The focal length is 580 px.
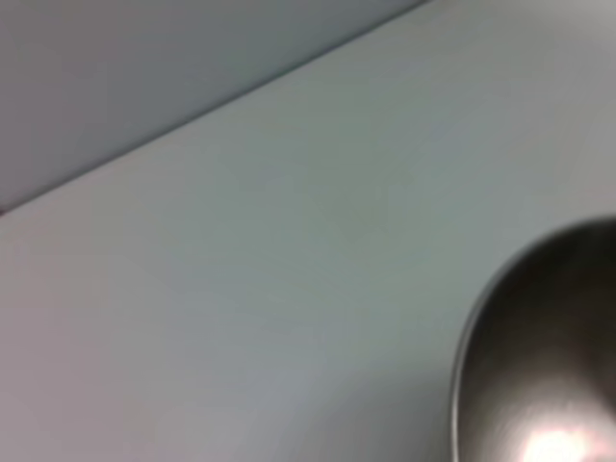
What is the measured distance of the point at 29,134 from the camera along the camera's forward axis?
30.9 cm

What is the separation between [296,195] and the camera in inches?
13.71

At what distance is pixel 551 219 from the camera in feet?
1.147

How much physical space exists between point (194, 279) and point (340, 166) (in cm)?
11.8

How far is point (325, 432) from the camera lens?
0.265 meters

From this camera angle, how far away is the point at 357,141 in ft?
1.239

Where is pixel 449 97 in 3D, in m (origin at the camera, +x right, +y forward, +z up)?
(0.103, 0.409, 0.094)

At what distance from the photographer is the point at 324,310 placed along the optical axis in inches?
11.94

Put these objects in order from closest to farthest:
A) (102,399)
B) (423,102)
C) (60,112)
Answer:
(102,399), (60,112), (423,102)

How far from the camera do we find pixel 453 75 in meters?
0.423

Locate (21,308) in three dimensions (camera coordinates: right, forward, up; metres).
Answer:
(-0.139, 0.295, -0.037)

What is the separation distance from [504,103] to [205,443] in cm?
29.8

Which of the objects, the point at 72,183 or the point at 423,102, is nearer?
the point at 72,183

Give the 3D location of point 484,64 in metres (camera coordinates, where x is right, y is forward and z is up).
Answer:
(0.134, 0.433, 0.124)

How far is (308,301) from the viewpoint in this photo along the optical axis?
306mm

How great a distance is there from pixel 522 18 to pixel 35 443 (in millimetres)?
448

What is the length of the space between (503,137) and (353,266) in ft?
0.489

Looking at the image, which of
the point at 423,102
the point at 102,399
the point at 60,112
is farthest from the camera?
the point at 423,102

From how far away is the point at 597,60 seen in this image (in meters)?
0.447

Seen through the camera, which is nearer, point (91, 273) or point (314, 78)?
point (91, 273)

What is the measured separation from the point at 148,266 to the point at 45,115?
0.095 metres

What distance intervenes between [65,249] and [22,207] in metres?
0.042

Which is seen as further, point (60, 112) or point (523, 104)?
point (523, 104)
